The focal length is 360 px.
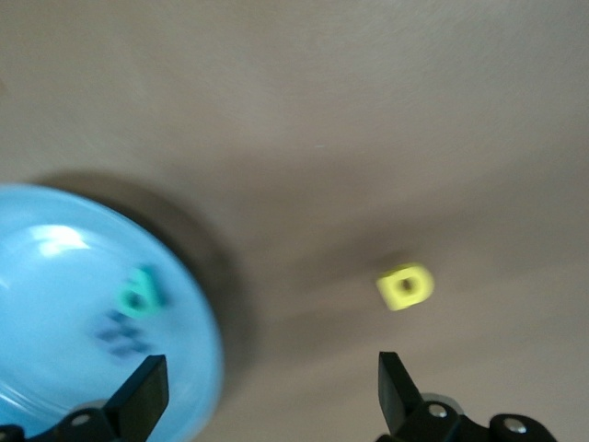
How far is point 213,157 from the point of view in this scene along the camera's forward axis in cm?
19.8

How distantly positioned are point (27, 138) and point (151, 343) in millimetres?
145

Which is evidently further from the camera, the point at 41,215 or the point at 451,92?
the point at 41,215

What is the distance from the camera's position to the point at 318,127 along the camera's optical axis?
18.8 centimetres

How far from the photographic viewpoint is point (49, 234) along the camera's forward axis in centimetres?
21.6

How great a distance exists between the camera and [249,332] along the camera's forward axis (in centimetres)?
23.1

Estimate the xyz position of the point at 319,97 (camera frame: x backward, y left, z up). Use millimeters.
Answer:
(-184, -12, 66)

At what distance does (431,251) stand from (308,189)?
7.9 centimetres

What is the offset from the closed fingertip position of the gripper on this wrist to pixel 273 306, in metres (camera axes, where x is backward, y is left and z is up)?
(-0.060, 0.004, 0.011)

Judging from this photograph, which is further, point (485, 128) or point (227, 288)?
point (227, 288)

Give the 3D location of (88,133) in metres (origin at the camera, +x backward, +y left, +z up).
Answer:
(-0.198, 0.117, 0.052)

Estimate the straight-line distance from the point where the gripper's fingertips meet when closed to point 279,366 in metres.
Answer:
0.08

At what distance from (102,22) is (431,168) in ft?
0.61

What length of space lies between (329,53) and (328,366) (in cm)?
18.8

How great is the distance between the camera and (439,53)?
0.568 feet

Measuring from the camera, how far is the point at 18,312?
236 millimetres

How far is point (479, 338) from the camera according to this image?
22.0cm

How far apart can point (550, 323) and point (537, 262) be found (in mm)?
43

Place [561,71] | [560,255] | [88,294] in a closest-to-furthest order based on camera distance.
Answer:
[561,71]
[560,255]
[88,294]

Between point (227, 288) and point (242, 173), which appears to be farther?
point (227, 288)

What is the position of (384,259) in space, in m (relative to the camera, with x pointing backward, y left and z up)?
(-0.209, -0.051, -0.020)

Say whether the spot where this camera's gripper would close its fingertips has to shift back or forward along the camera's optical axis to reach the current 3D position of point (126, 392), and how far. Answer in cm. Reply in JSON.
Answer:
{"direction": "back", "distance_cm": 4.6}

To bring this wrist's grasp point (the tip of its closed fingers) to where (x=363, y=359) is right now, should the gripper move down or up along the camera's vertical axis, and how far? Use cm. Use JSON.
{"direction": "down", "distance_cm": 2.5}

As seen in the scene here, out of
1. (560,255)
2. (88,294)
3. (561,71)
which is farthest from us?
(88,294)

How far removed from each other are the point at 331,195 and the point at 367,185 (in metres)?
0.02

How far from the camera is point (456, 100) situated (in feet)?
0.59

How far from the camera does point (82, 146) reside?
20.1cm
